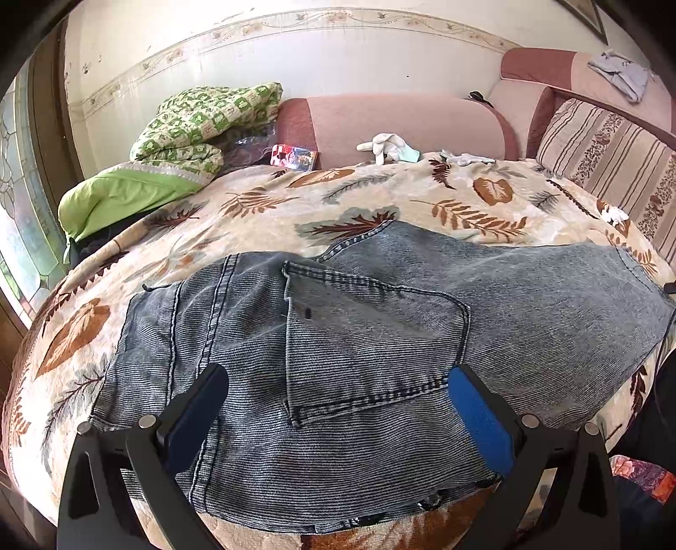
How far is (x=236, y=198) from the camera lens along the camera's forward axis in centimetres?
46.5

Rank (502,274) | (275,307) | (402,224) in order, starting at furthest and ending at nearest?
(402,224) → (502,274) → (275,307)

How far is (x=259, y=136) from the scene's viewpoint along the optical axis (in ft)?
2.00

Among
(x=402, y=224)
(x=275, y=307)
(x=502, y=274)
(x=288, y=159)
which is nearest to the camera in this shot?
(x=275, y=307)

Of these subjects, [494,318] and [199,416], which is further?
[494,318]

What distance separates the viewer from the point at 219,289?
0.17 m

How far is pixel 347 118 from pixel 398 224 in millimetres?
503

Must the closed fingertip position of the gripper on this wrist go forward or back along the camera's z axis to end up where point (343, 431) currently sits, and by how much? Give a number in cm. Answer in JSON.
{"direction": "back", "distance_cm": 2.0}

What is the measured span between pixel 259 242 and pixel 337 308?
0.647 feet

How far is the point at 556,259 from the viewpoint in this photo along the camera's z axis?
0.20 metres

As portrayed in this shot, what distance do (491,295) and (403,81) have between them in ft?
3.16

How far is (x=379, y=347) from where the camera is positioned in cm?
13.3

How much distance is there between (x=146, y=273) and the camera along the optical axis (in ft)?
0.97

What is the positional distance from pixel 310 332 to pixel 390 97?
0.77 metres

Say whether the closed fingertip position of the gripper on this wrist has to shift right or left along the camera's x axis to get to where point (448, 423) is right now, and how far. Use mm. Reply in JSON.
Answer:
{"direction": "right", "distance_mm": 58}

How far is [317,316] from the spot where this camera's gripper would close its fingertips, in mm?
27

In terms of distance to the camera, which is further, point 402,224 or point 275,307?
point 402,224

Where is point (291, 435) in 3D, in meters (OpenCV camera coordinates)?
(-0.022, 0.069, 0.109)

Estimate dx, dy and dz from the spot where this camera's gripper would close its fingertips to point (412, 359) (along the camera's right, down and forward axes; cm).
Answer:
(4.2, 0.3, 0.5)

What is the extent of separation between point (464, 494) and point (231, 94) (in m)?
0.91

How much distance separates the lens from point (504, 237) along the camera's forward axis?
273 mm

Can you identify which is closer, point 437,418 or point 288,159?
point 437,418

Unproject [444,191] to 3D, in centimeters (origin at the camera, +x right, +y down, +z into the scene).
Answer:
(19.3, -17.9, 41.3)

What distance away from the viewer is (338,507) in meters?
0.08

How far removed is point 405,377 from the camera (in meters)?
0.13

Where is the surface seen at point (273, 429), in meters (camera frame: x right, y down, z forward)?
(-0.031, 0.068, 0.112)
